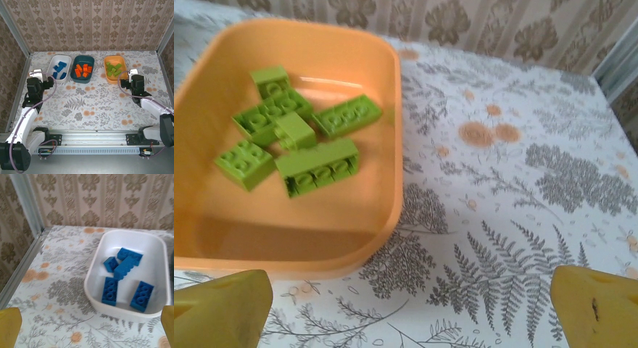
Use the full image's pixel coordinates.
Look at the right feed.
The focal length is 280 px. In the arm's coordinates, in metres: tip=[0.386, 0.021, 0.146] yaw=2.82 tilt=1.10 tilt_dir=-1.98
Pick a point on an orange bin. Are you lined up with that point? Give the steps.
Orange bin: pixel (283, 239)
Going straight down, the gripper lands at: (381, 338)
Error right in the image ≈ -0.078 m
Error up in the image ≈ 0.065 m
Image right, in the arm's axes = (cos(yaw), sin(yaw)) = (cos(2.82), sin(2.82)) = (-0.949, 0.316)
Image up, in the arm's axes = (-sin(yaw), cos(yaw)) = (-0.316, -0.949)
Move = error right × image right + error up × image up = -0.078 × (-0.949, 0.316) + 0.065 × (-0.316, -0.949) = (0.053, -0.086) m
Target = tip + move = (0.386, 0.021) + (0.053, -0.086) = (0.439, -0.065) m
Length of the move = √(0.053² + (-0.086)²) = 0.101 m
Lined up (within 0.02 m)? 0.101 ≥ 0.02, so no
